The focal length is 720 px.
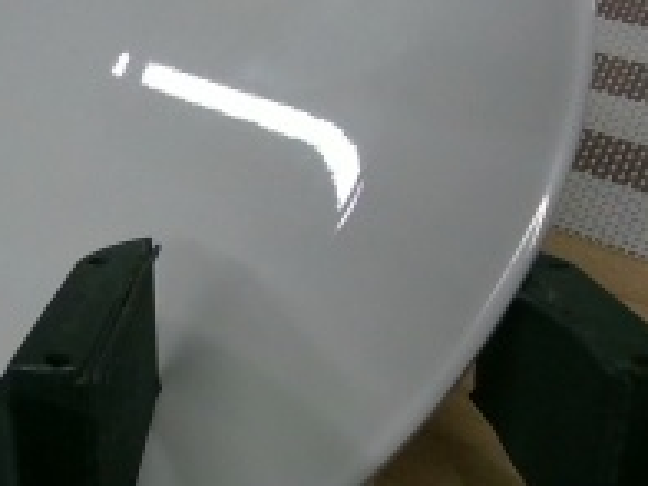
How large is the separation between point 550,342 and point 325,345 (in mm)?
26

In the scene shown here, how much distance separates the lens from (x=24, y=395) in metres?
0.07

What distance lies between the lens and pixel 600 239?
142mm

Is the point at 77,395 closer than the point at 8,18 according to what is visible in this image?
Yes

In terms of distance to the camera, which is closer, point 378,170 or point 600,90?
point 378,170

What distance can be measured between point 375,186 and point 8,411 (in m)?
0.05

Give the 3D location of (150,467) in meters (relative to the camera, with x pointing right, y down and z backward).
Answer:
(-0.022, 0.029, -0.089)

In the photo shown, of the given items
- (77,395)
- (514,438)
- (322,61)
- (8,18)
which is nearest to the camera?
(77,395)

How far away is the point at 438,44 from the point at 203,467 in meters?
0.06

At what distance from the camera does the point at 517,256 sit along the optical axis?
0.265ft

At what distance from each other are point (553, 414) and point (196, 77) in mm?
89

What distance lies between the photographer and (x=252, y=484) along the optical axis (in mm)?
84

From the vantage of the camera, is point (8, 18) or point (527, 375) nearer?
point (527, 375)

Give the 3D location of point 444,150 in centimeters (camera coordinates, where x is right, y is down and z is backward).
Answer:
(1.5, -1.2, -9.2)

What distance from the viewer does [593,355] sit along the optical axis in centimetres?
7.3

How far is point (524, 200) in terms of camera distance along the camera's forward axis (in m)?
0.08

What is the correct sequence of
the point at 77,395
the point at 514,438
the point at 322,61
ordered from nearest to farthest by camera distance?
the point at 77,395 < the point at 514,438 < the point at 322,61

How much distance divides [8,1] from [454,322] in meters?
0.14

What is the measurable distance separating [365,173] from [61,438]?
5.2 cm

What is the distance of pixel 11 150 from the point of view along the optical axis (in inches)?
5.99

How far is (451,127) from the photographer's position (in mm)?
93

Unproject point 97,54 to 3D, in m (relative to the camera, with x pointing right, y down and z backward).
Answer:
(-0.049, -0.041, -0.152)

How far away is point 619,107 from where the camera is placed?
0.16m
